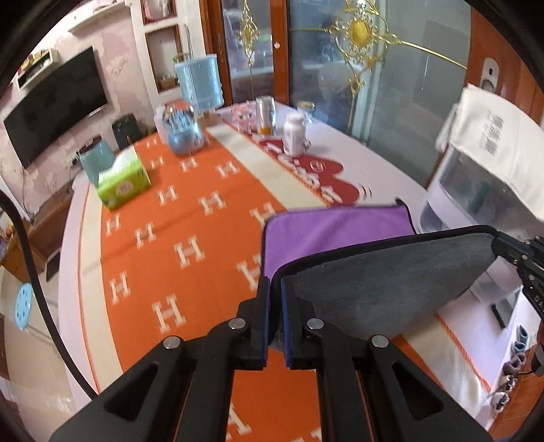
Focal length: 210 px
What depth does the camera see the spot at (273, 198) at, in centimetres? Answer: 40
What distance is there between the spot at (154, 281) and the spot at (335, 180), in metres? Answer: 0.40
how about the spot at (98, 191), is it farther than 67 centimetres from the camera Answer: No
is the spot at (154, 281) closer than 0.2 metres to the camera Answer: No
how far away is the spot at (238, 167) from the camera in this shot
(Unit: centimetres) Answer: 47
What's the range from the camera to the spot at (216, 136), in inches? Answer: 23
